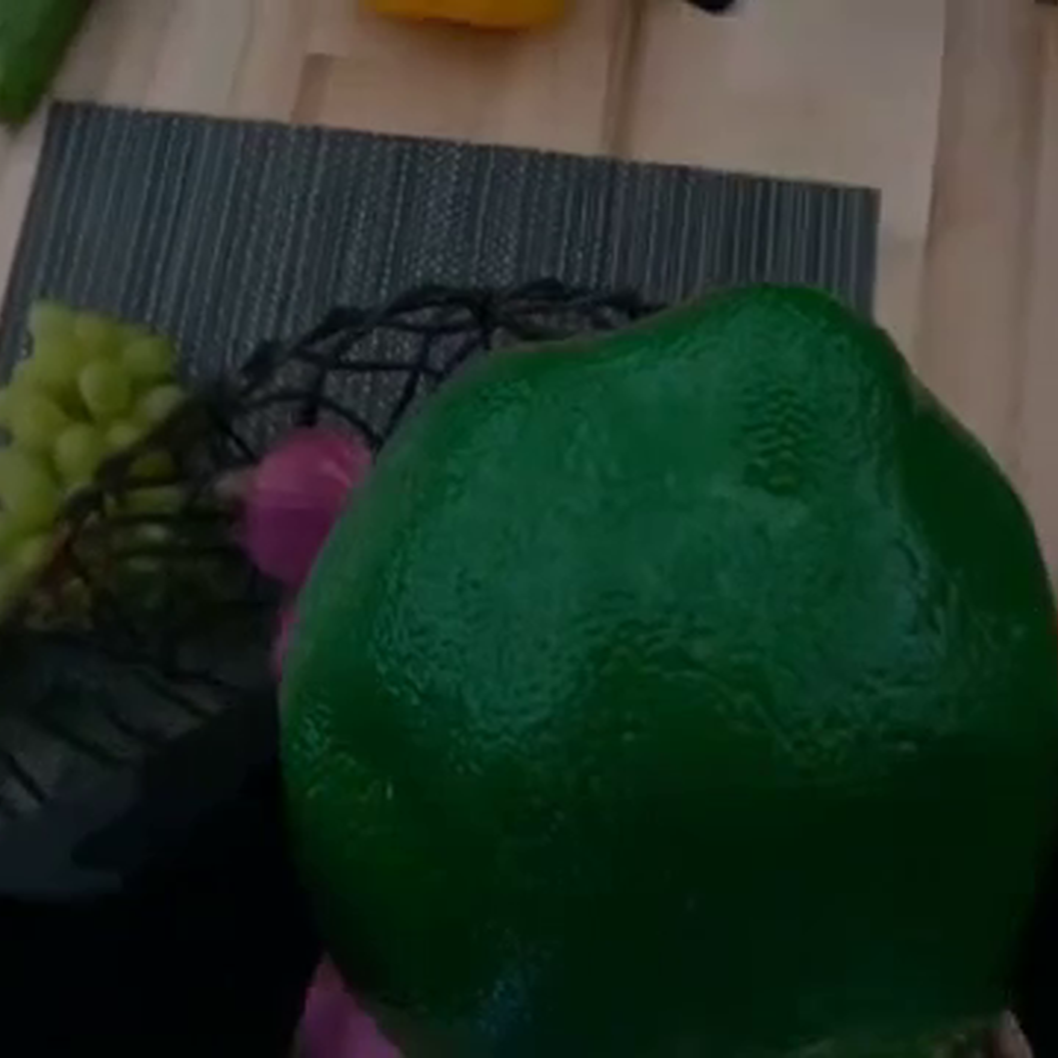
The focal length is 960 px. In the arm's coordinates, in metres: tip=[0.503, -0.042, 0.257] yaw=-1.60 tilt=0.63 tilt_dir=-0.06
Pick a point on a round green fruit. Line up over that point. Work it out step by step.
Round green fruit: at (671, 662)
Going straight down, the gripper lands at: (659, 703)
Offset right in the picture ≈ -0.004 m
Offset up in the picture ≈ -0.003 m
Picture right, in the arm's axes = (cos(yaw), sin(yaw)) = (cos(-1.60), sin(-1.60)) = (-0.029, -1.000)
Picture up, in the arm's axes = (-sin(yaw), cos(yaw)) = (1.000, -0.029)
Move = offset right × picture right + offset up × picture up = -0.004 × (-0.029, -1.000) + (-0.003) × (1.000, -0.029) = (-0.003, 0.004) m
Target = tip + move = (0.503, -0.042) + (-0.003, 0.004) = (0.500, -0.038) m
Distance to move = √((-0.003)² + 0.004²) = 0.005 m
Lined up before the move (within 0.02 m)? 0.005 < 0.02, so yes
